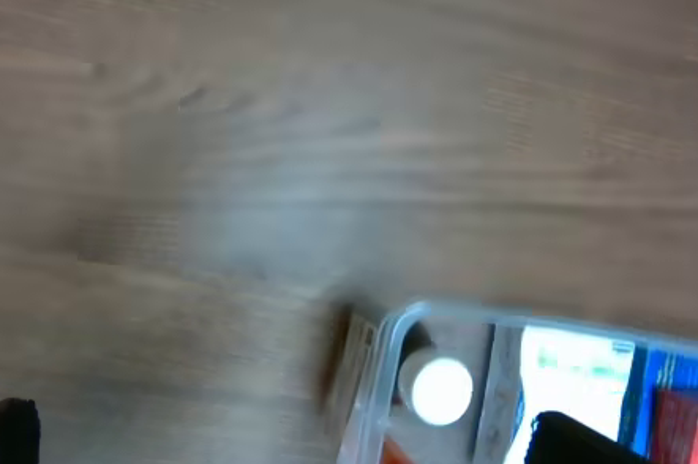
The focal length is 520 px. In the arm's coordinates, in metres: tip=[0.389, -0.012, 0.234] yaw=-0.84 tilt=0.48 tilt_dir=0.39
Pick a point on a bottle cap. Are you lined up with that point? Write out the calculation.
Bottle cap: pixel (439, 389)
Where the gripper would land: (215, 297)
Gap right in the image ≈ 0.097 m
Gap up in the image ≈ -0.032 m
Image right, in the arm's axes = (cos(yaw), sin(yaw)) = (cos(-0.84), sin(-0.84)) = (0.667, -0.745)
Image up, in the arm's axes = (-sin(yaw), cos(yaw)) = (0.745, 0.667)
Move = gap right × image right + gap up × image up = 0.097 × (0.667, -0.745) + (-0.032) × (0.745, 0.667) = (0.041, -0.094) m
Target = tip + move = (0.389, -0.012) + (0.041, -0.094) = (0.430, -0.106) m
Distance to move = √(0.041² + (-0.094)²) = 0.103 m
Lined up (within 0.02 m)? 0.103 ≥ 0.02, so no
